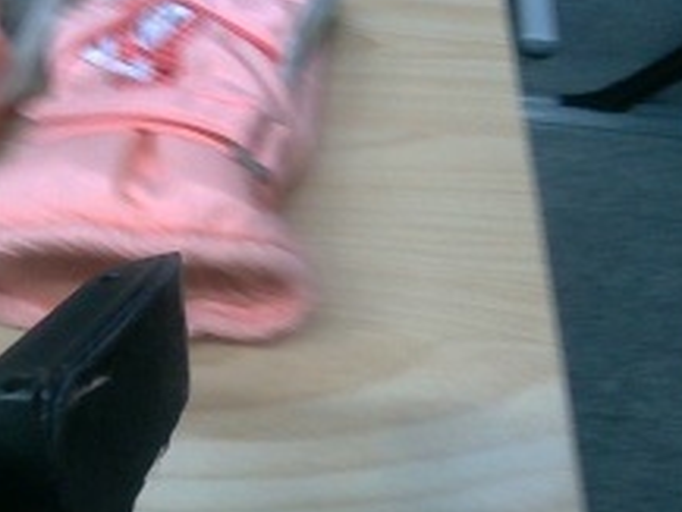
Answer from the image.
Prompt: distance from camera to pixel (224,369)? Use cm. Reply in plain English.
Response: Pixel (224,369) lies at roughly 19.9 cm from the camera.

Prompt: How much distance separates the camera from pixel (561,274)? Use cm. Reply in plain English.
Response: From where the picture was taken, pixel (561,274) is about 100.5 cm away.

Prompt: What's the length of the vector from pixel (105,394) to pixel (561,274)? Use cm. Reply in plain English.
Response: Pixel (105,394) and pixel (561,274) sit about 99.7 cm from each other.

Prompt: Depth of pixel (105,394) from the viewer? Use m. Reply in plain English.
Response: Pixel (105,394) sits 0.072 m from the camera.

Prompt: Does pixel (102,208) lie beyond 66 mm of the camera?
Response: yep

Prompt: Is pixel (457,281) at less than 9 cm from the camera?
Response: nope

